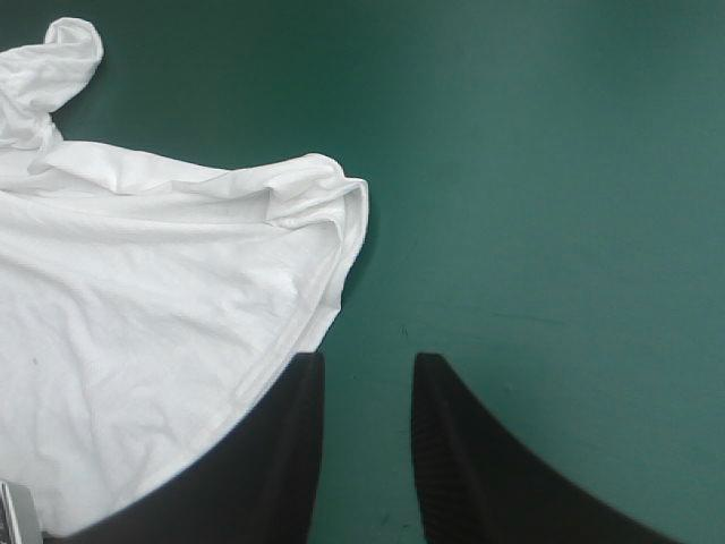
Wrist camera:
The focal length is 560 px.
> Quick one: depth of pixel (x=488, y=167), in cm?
40.2 centimetres.
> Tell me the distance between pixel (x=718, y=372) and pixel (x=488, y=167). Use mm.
191 millimetres.
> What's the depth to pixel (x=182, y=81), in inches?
18.9 inches.
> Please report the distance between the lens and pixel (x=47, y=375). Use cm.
43.2 centimetres.
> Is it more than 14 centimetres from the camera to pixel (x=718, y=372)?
Yes.
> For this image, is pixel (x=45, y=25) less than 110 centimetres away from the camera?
Yes.
